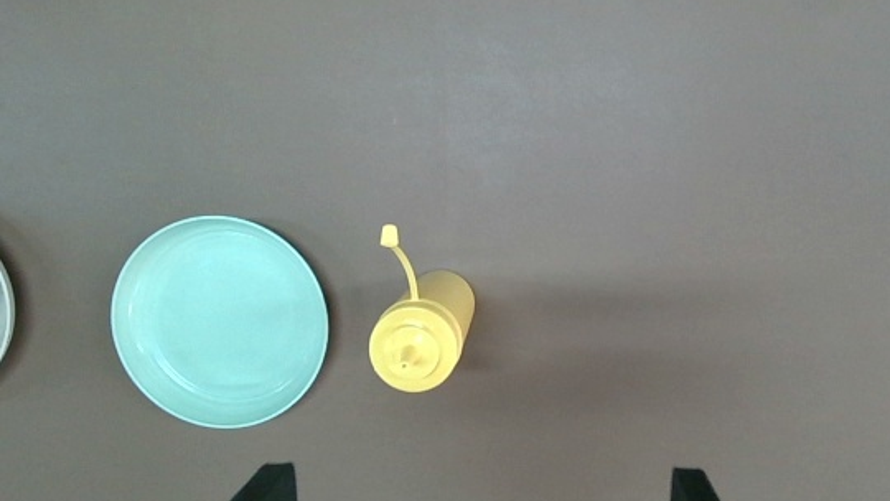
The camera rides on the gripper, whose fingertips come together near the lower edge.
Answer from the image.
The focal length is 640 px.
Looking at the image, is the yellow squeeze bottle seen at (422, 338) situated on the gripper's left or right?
left
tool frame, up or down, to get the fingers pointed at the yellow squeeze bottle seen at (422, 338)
down
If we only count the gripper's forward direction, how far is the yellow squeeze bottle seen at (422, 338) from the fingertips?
10.6 inches
